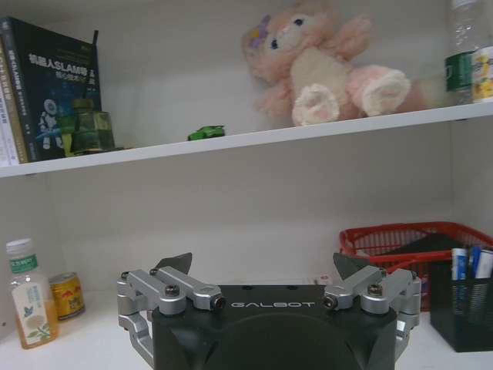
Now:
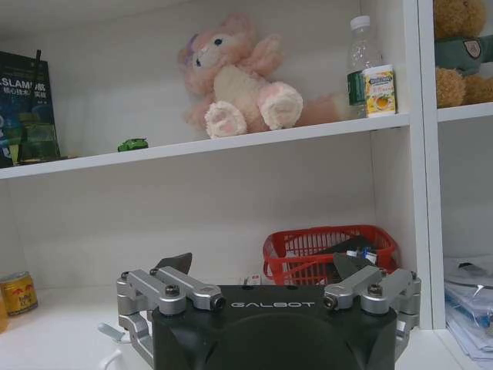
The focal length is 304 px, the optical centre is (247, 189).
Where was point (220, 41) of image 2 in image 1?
[301, 21]
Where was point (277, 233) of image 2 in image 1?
[346, 230]
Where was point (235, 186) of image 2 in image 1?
[300, 180]
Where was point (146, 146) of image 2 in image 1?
[223, 134]
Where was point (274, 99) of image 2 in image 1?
[380, 82]
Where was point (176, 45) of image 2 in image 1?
[240, 29]
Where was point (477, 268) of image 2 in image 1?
out of view
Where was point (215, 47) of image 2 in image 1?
[296, 27]
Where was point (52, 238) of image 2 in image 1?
[95, 237]
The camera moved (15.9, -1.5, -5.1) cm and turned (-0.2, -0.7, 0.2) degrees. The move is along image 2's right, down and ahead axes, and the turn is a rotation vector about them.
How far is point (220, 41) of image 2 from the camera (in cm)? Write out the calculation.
Same point in image 1: (301, 21)
Lens distortion: small
With the camera's turn undone = (301, 21) rotated by (0.2, 0.7, -0.2) degrees = (304, 19)
Shift in x = 304 − 220 = 84 px
Pixels from centre = 304 − 247 = 57 px
Depth = (focal length × move right − pixels from centre × move ahead) ÷ shift = (304 × 15.9 − 57 × (-5.1)) ÷ 84 = (4833.6 − (-290.7)) ÷ 84 = 5124.3 ÷ 84 = 61.0 cm
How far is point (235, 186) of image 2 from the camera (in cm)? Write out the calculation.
Same point in image 1: (300, 180)
Lens distortion: small
With the camera's turn undone = (300, 180) rotated by (0.2, 0.7, -0.2) degrees = (304, 179)
Shift in x = 304 − 235 = 69 px
Pixels from centre = 304 − 247 = 57 px
Depth = (focal length × move right − pixels from centre × move ahead) ÷ shift = (304 × 15.9 − 57 × (-5.1)) ÷ 69 = (4833.6 − (-290.7)) ÷ 69 = 5124.3 ÷ 69 = 74.3 cm
